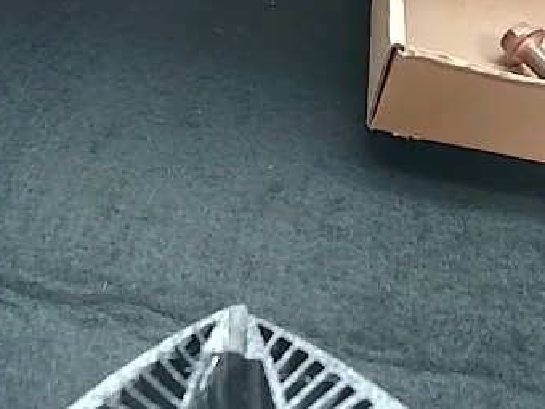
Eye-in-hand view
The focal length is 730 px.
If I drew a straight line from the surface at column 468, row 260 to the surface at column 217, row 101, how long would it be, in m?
0.107 m.
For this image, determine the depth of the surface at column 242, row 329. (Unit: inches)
4.8 in.
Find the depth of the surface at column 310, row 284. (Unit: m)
0.228 m.
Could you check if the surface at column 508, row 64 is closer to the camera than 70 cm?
Yep.
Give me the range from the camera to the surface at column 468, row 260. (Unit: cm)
24.4 cm.
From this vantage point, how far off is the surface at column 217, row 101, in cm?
26.9 cm.
